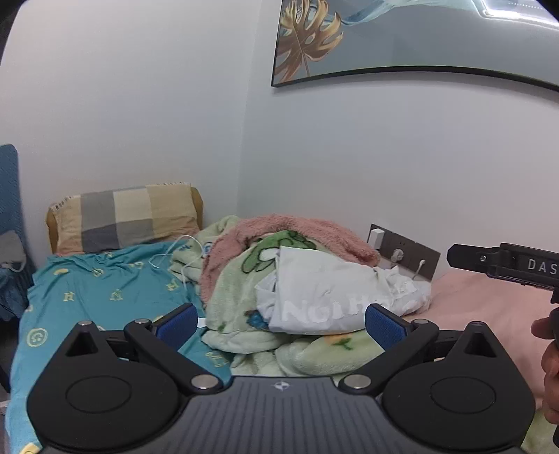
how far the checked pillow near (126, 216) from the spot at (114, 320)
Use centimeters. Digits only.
58.3

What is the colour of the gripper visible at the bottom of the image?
The gripper is black.

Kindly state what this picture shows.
The picture shows a bed with a heap of rumpled fabrics on it in a pale-walled room, viewed from behind a gripper.

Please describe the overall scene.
The scene shows a room with a bed covered by a patterned sheet, with a pillow at its far end and a pile of rumpled fabrics in several colours beside it. Plain pale walls rise behind the bed, and part of a large picture is visible at the top right. Dark gripper parts occupy the foreground, and a hand is partly visible at the right edge.

